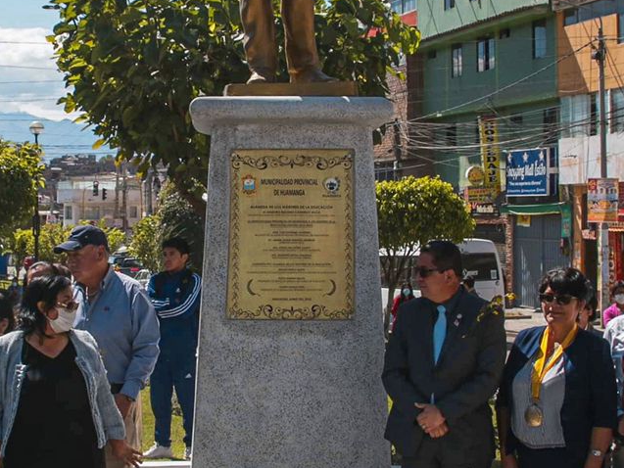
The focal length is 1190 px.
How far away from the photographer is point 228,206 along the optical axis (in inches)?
237

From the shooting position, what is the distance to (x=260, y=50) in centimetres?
633

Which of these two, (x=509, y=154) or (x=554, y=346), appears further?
(x=509, y=154)

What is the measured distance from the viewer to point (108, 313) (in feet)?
21.6

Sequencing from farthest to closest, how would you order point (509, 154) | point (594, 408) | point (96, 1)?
point (509, 154), point (96, 1), point (594, 408)

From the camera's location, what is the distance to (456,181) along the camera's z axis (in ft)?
145

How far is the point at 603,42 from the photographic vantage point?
34.2 m

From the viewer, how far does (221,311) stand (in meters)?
5.94

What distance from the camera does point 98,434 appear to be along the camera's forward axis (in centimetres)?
530

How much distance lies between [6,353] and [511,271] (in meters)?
36.7

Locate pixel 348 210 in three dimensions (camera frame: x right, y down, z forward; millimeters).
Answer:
(179, -123, 6062)

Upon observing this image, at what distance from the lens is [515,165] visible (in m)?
39.0

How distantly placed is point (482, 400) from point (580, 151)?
3102 centimetres

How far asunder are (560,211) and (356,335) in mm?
32589

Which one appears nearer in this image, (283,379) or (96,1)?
(283,379)

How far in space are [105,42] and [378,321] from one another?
354cm

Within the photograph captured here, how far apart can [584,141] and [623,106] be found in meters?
1.90

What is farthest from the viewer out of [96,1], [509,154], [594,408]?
[509,154]

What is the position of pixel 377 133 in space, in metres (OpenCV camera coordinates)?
(0.36, -0.56, 6.64)

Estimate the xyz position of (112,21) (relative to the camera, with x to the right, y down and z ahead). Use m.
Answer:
(-1.45, -1.55, 8.51)

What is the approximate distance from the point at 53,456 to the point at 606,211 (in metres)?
26.6

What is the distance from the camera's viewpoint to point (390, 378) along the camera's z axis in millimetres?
5618
